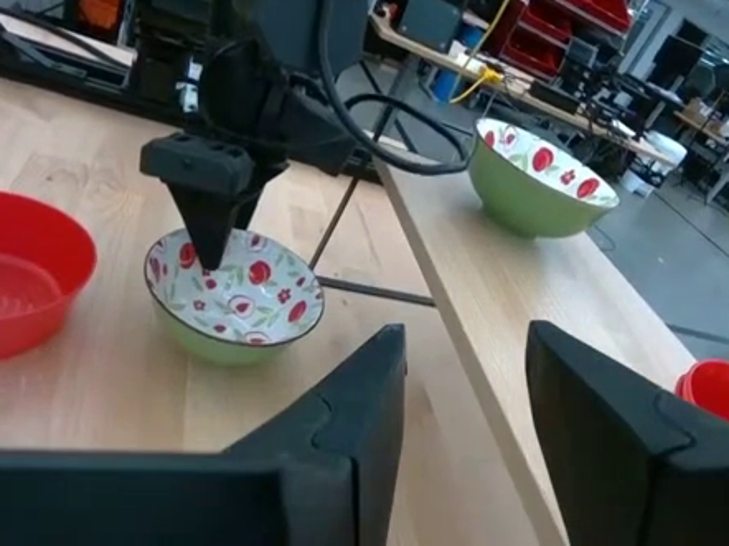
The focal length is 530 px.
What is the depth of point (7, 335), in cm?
28.9
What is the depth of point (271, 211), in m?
0.550
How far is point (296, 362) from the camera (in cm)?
40.2
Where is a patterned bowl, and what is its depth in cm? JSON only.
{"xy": [236, 309], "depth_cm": 41.0}
